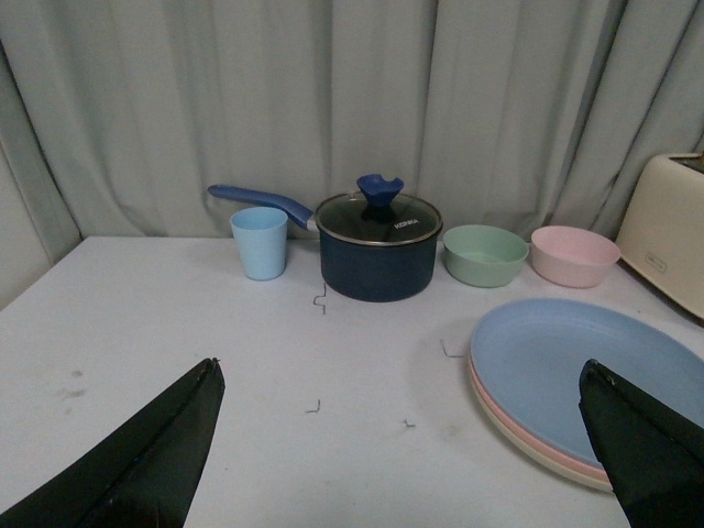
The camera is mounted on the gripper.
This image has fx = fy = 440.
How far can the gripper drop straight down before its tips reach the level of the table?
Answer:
25.4 centimeters
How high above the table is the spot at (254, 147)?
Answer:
16.6 centimeters
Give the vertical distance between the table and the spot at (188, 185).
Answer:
10.6 centimeters
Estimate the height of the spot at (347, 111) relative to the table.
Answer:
21.6 centimeters
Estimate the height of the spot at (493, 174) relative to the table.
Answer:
12.7 centimeters
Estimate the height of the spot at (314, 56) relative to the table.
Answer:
28.1 centimeters
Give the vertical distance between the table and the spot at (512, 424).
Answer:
3.3 centimeters
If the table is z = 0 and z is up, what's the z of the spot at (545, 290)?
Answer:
0.0 centimeters
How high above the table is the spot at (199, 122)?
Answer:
19.7 centimeters
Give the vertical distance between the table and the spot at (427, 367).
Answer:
0.0 centimeters
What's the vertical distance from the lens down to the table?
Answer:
32.3 centimeters
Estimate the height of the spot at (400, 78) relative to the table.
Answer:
25.7 centimeters
